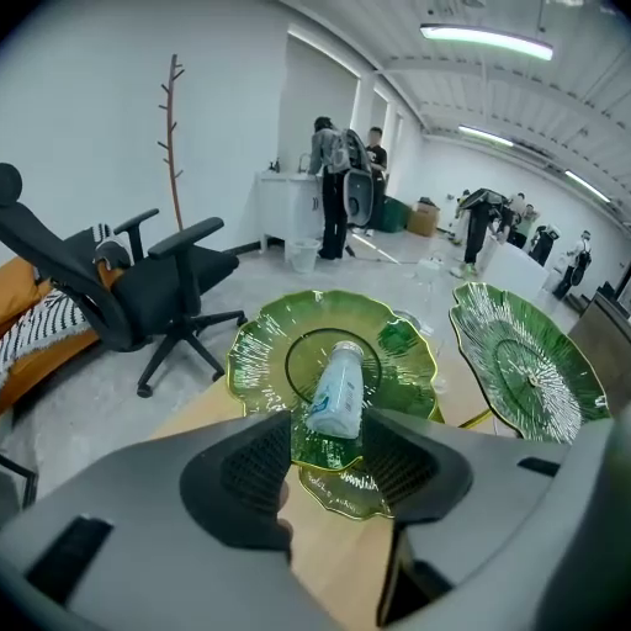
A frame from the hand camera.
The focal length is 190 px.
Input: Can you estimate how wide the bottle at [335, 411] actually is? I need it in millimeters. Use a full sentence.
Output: Measured across, the bottle at [335, 411] comes to 33 mm.
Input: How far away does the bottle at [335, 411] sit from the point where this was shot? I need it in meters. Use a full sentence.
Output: Relative to the camera, the bottle at [335, 411] sits at a depth of 0.121 m.
